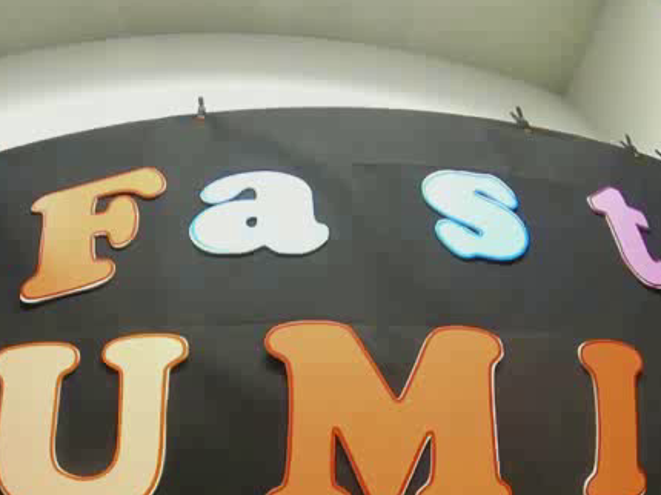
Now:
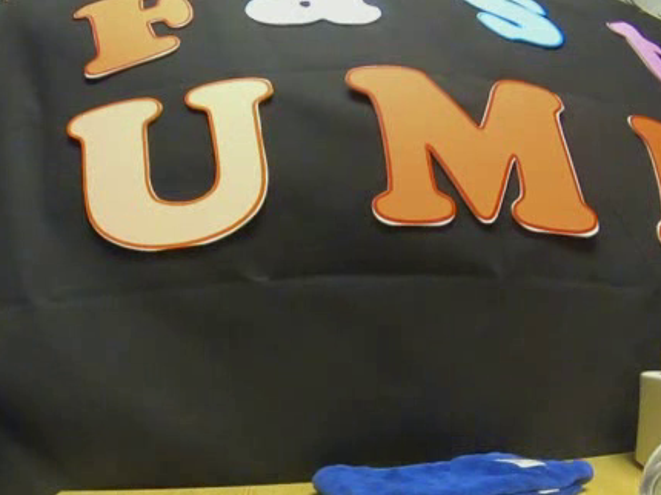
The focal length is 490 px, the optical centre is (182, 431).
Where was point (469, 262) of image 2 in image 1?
out of view
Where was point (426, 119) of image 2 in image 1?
[340, 393]
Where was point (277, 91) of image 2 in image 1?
[192, 353]
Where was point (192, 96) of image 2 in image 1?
[110, 350]
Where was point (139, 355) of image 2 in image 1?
out of view
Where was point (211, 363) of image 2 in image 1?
out of view
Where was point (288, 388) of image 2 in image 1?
out of view
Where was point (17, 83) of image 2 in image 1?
out of view
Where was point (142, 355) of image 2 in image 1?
out of view
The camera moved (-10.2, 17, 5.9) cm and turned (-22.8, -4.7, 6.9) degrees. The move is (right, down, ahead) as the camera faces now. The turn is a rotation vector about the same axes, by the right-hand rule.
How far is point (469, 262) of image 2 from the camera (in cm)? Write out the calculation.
Match in image 1: out of view, so can't triangulate
Estimated depth ≈ 57.7 cm
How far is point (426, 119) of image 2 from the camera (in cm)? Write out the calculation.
Match in image 1: (340, 393)
Lens distortion: too large to triangulate
Estimated depth ≈ 51.5 cm
